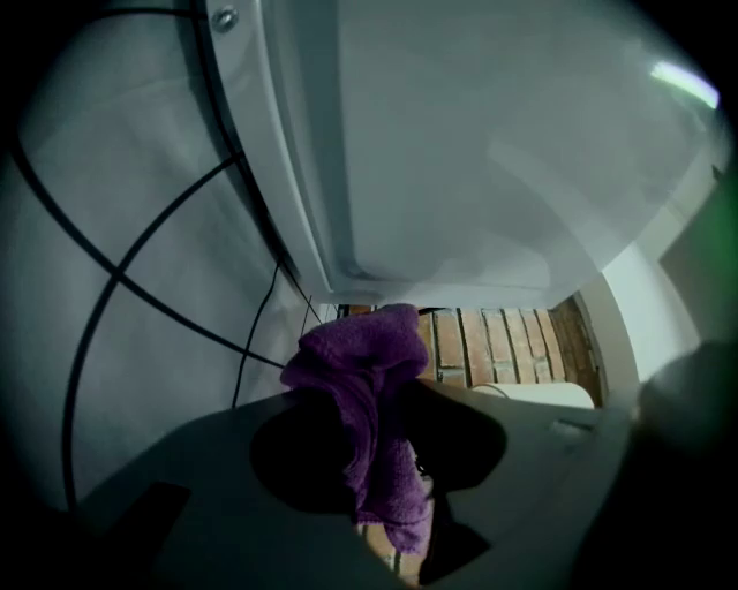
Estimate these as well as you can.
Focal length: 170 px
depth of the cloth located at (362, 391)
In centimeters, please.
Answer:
Somewhere near 8.0 cm.
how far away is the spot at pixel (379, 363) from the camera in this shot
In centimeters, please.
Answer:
8.7 cm from the camera.
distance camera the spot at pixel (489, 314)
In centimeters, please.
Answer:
About 34.9 cm.
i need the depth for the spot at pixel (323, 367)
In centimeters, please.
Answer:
That's 7.9 cm.
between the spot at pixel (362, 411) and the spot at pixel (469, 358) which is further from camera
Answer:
I'd go with the spot at pixel (469, 358).
